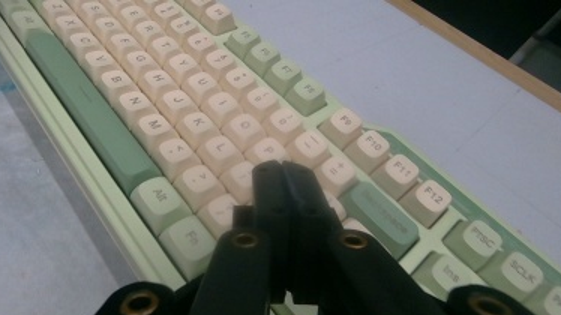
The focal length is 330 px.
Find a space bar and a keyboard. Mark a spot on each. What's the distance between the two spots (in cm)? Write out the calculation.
Space bar: pixel (122, 153), depth ≈ 14.5 cm
Keyboard: pixel (170, 101), depth ≈ 16.7 cm
Gap in the image plane ≈ 3.3 cm
Depth gap = 16.7 − 14.5 = 2.2 cm
Total distance = √(gap in the image plane² + depth gap²) = √(3.3² + 2.2²) = 4.0 cm
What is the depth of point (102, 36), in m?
0.192
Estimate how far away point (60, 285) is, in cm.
13.5
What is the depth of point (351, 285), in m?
0.061
